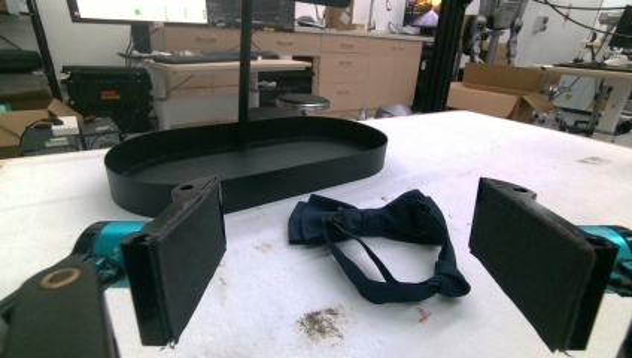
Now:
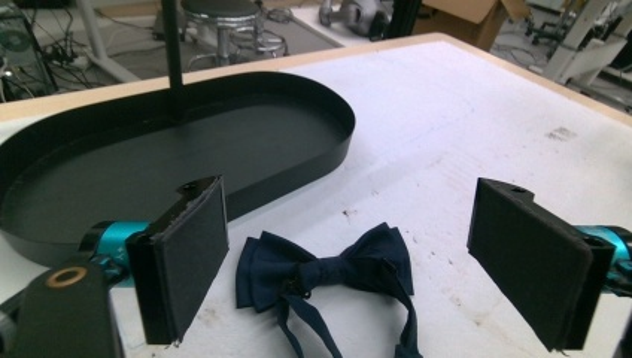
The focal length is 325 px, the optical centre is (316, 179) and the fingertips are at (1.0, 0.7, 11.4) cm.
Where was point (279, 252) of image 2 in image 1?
[326, 207]
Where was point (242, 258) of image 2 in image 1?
[294, 212]
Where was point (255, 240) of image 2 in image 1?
[305, 203]
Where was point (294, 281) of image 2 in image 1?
[339, 218]
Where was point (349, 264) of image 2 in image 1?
[387, 212]
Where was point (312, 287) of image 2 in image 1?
[356, 229]
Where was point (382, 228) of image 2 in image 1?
[416, 193]
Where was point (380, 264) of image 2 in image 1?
[415, 206]
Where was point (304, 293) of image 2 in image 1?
[348, 229]
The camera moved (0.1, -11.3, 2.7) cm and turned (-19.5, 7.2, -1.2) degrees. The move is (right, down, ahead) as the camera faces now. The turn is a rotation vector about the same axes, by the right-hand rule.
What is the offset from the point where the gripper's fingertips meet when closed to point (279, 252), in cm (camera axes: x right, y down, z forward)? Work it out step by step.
In image 1: (326, 207)
Lens distortion: small
Corrected for the turn = (326, 207) rotated by (19.5, -7.2, 1.2) degrees = (285, 94)
Parallax in y = 94 - 252 = -158 px
Pixels from centre = 94 - 179 = -85 px
Depth = (focal length · move down - pixels from centre · move ahead) / parallax = (325 · (-11.3) - (-85) · 2.7) / (-158) = (-3672.5 - (-229.5)) / (-158) = -3443 / (-158) = 21.8 cm
Right of the camera = (x - centre x) · depth / focal length = (279 - 316) · 21.8 / 325 = -2.5 cm
Down from the camera = (y - centre y) · depth / focal length = (252 - 179) · 21.8 / 325 = 4.9 cm
Offset = (right, down, depth) - fingertips = (-2.5, 4.9, 21.8) - (1.0, 0.7, 11.4) = (-3.5, 4.2, 10.4) cm
Between the fingers? no
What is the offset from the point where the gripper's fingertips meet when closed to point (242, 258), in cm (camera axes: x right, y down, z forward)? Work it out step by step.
In image 1: (294, 212)
Lens distortion: small
Corrected for the turn = (294, 212) rotated by (19.5, -7.2, 1.2) degrees = (251, 98)
Parallax in y = 98 - 258 = -160 px
Pixels from centre = 98 - 179 = -81 px
Depth = (focal length · move down - pixels from centre · move ahead) / parallax = (325 · (-11.3) - (-81) · 2.7) / (-160) = (-3672.5 - (-218.7)) / (-160) = -3453.8 / (-160) = 21.6 cm
Right of the camera = (x - centre x) · depth / focal length = (242 - 316) · 21.6 / 325 = -4.9 cm
Down from the camera = (y - centre y) · depth / focal length = (258 - 179) · 21.6 / 325 = 5.3 cm
Offset = (right, down, depth) - fingertips = (-4.9, 5.3, 21.6) - (1.0, 0.7, 11.4) = (-5.9, 4.6, 10.2) cm
Between the fingers? no
